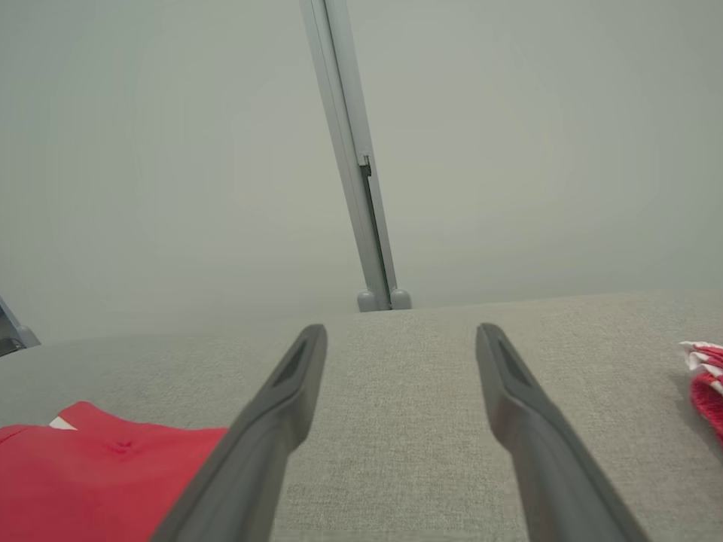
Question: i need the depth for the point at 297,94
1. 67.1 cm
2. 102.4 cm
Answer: 1

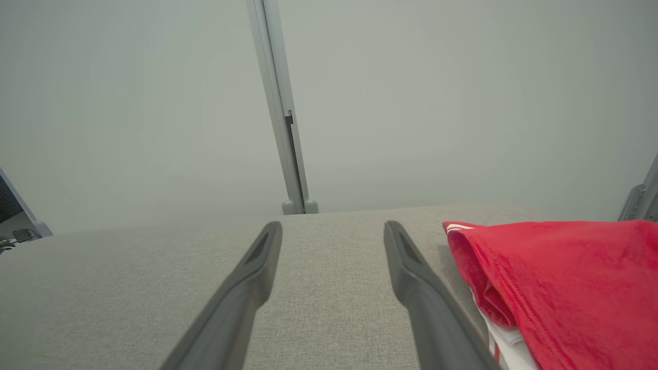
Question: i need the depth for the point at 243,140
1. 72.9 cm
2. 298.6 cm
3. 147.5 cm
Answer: 1

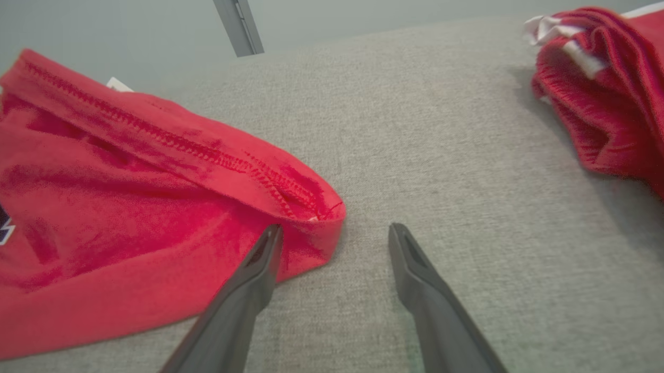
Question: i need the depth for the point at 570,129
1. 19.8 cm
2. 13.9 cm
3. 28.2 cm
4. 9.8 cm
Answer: 2

